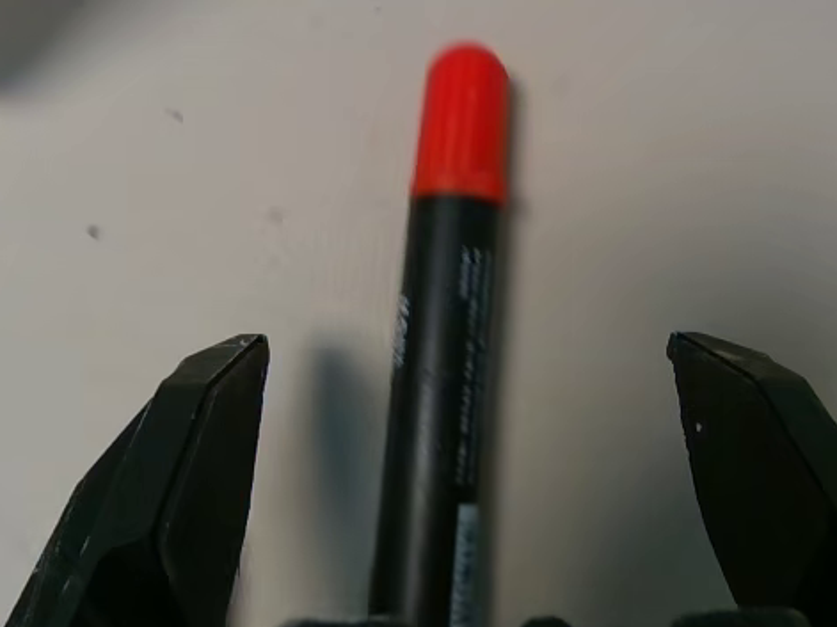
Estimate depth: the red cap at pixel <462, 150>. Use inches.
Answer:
5.0
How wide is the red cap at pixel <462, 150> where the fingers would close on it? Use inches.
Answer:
0.6
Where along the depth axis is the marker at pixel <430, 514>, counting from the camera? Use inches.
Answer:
4.6
